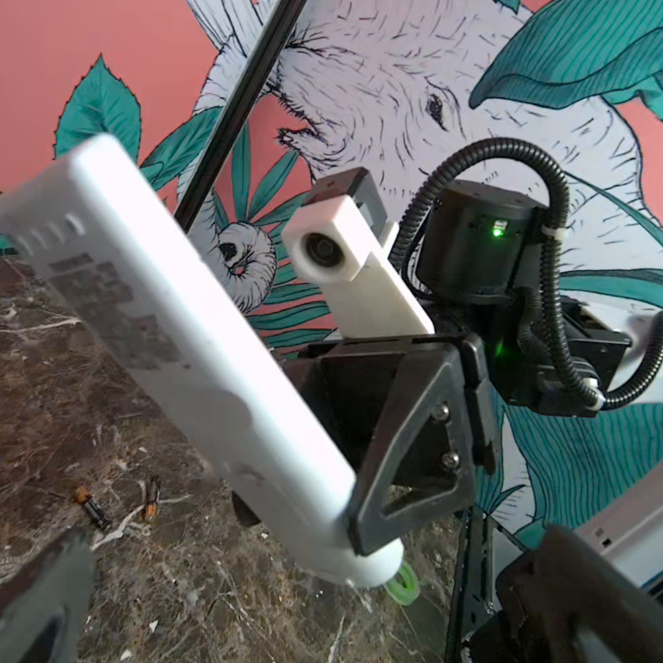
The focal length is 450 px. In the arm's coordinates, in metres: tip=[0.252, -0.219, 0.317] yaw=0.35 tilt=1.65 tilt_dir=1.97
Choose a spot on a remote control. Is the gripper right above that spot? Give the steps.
Remote control: pixel (168, 349)
Going straight down, the gripper lands: below the image
Gap right in the image ≈ -0.044 m
Gap up in the image ≈ 0.040 m
Image right, in the arm's axes = (cos(yaw), sin(yaw)) = (cos(0.35), sin(0.35)) = (0.939, 0.343)
Image up, in the arm's axes = (-sin(yaw), cos(yaw)) = (-0.343, 0.939)
Move = gap right × image right + gap up × image up = -0.044 × (0.939, 0.343) + 0.040 × (-0.343, 0.939) = (-0.055, 0.022) m
New position = tip + move = (0.252, -0.219) + (-0.055, 0.022) = (0.197, -0.197) m
Distance to move = √((-0.055)² + 0.022²) = 0.059 m
Lined up (within 0.02 m)? 0.059 ≥ 0.02, so no
